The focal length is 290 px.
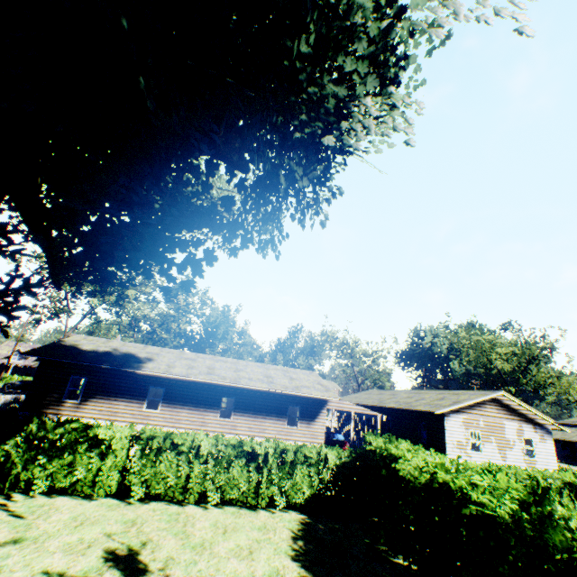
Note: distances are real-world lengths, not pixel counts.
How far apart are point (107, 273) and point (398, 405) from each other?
83.1 ft

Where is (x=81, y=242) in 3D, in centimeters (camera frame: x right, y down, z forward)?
(-852, -191, 1188)

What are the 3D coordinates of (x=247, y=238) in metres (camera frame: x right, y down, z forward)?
(-1.87, -2.28, 13.16)

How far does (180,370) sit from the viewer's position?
2058 centimetres

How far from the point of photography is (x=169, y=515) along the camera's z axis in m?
9.29

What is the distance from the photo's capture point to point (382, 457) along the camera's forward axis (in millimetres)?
10047

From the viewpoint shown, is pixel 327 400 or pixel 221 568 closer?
pixel 221 568

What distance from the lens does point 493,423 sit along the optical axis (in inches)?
897

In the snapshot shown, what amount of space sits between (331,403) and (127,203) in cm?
1950

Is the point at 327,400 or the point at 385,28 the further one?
the point at 327,400

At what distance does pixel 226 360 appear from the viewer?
2606 centimetres

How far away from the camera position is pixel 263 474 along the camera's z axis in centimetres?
1083

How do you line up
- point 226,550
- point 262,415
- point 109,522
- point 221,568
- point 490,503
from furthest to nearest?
1. point 262,415
2. point 109,522
3. point 226,550
4. point 221,568
5. point 490,503

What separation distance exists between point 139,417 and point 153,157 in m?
18.8

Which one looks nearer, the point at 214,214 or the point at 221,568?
the point at 221,568

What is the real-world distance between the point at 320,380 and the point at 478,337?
56.7m

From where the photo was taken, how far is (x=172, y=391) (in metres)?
20.4

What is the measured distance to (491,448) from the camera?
72.4 feet

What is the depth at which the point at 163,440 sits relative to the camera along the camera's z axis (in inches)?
419

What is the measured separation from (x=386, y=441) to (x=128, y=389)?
17384 millimetres

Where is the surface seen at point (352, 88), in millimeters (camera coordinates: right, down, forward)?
(2006, -6213, 8977)

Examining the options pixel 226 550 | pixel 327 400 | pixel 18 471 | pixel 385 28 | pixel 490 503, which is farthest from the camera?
pixel 327 400

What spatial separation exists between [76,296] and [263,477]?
10.5 meters
